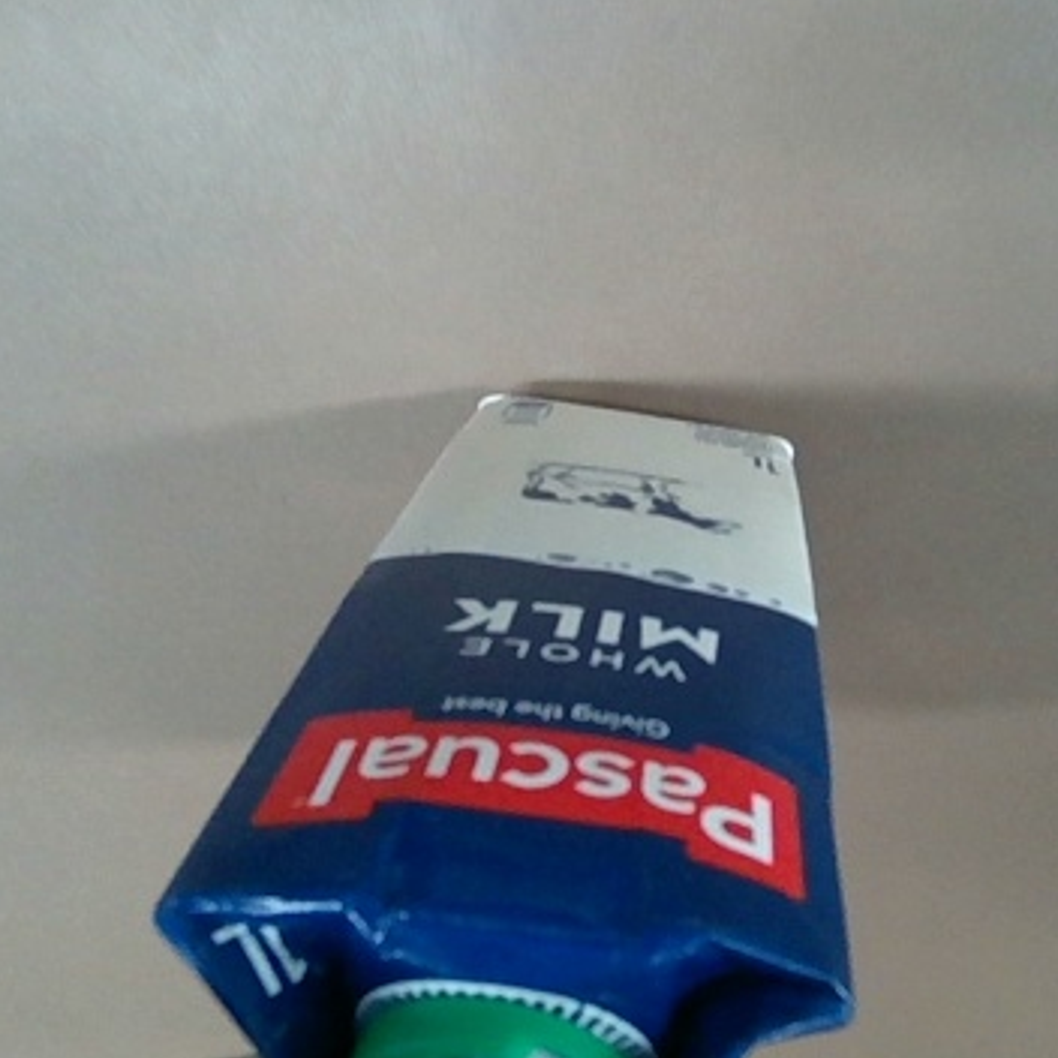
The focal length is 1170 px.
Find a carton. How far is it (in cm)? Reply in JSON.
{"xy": [566, 722], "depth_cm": 13.1}
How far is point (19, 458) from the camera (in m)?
0.306
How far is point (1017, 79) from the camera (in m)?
0.253
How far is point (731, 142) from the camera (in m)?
0.262
